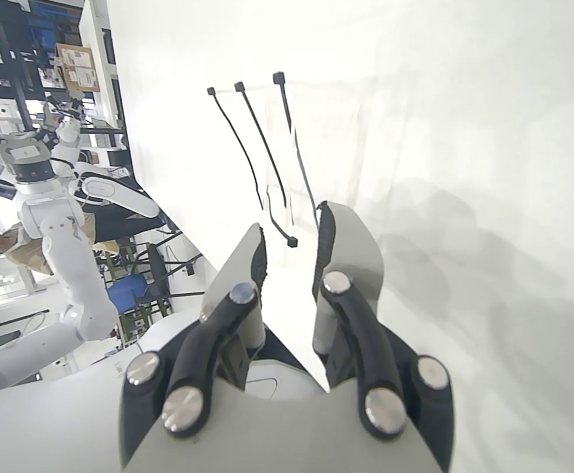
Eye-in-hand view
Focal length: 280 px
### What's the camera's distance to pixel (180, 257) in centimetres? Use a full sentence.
Relative to the camera, pixel (180, 257) sits at a depth of 355.0 cm.

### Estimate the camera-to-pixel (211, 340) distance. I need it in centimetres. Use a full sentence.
Pixel (211, 340) appears at a camera distance of 7.0 cm.

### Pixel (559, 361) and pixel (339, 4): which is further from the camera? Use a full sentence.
In this photo, of pixel (559, 361) and pixel (339, 4), the more distant one is pixel (339, 4).

